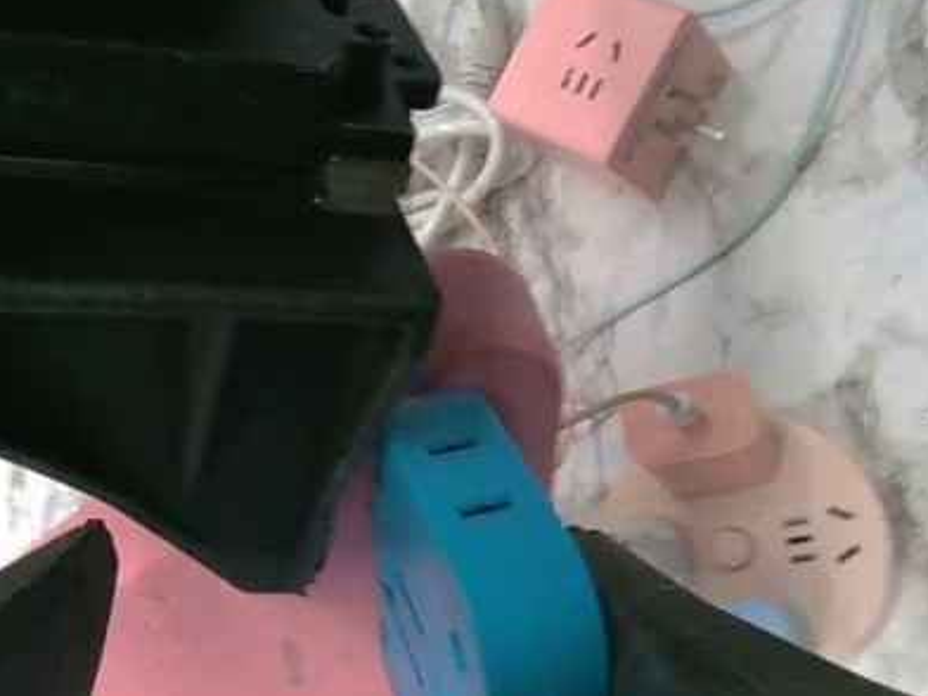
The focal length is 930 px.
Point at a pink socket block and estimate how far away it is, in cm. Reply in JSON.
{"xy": [616, 69], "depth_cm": 33.1}
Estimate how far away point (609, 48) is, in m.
0.333
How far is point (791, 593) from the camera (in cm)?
31.5
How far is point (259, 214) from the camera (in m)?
0.106
